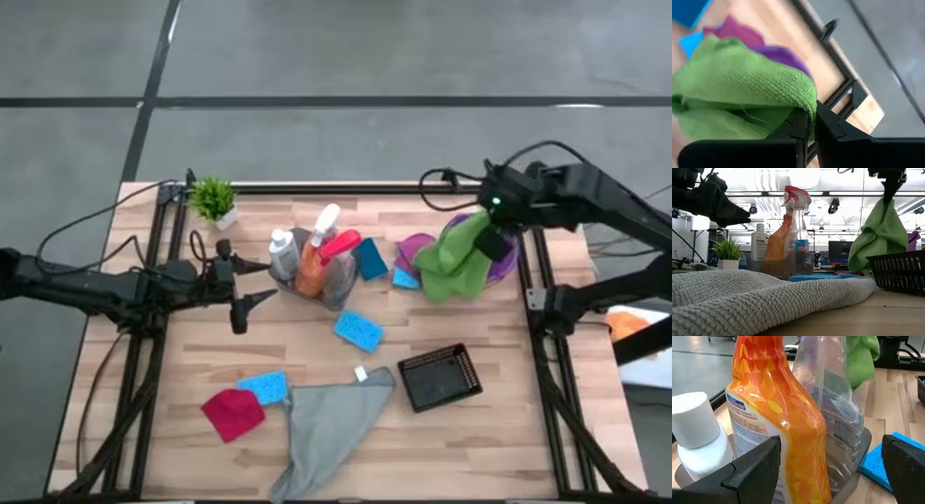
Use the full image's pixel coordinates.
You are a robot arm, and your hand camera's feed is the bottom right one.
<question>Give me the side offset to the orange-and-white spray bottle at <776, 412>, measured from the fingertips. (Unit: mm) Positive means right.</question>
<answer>-42</answer>
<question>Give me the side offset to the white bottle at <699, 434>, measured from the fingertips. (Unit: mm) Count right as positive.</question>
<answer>-81</answer>
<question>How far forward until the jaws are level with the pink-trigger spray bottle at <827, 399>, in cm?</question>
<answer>11.6</answer>
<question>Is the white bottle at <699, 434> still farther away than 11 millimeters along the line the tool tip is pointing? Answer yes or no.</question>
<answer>Yes.</answer>
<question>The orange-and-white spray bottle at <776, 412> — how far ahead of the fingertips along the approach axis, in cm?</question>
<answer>7.4</answer>
